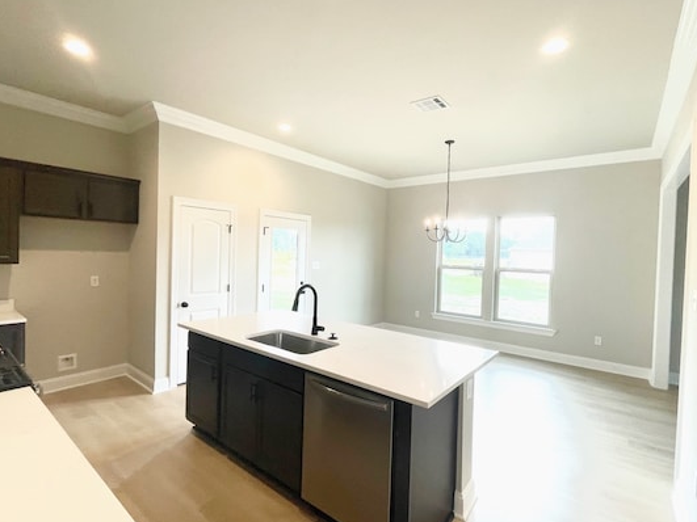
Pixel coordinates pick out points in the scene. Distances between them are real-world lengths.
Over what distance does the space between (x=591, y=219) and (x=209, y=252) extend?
16.3ft

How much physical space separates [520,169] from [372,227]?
2.63 meters

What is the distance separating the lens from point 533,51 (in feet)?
7.96

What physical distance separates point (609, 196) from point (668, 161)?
3.22 ft

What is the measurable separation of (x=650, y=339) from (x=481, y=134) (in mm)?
3319

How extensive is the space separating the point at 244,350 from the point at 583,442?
9.31 feet

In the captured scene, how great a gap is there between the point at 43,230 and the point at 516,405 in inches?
199

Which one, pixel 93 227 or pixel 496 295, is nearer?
pixel 93 227

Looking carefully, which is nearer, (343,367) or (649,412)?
(343,367)

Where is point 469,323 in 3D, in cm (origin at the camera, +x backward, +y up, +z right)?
(-588, -104, 202)

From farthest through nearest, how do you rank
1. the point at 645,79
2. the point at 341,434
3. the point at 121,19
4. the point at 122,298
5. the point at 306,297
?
the point at 306,297, the point at 122,298, the point at 645,79, the point at 121,19, the point at 341,434

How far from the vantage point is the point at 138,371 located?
389 cm

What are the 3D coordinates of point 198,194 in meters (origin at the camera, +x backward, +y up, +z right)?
(-3.93, 0.74, -1.66)

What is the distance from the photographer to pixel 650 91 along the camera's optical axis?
290 centimetres

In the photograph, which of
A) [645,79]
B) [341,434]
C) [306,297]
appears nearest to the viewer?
[341,434]

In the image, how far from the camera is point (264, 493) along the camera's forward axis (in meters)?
2.22

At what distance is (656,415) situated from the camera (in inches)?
134

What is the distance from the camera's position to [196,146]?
12.7ft

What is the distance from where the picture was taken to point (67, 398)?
3.46 m

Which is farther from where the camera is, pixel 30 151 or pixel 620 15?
pixel 30 151

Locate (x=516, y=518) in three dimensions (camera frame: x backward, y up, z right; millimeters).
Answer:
(-2059, -1507, 982)

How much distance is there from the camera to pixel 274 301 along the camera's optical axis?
4885 mm

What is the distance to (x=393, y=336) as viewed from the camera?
2.58 m
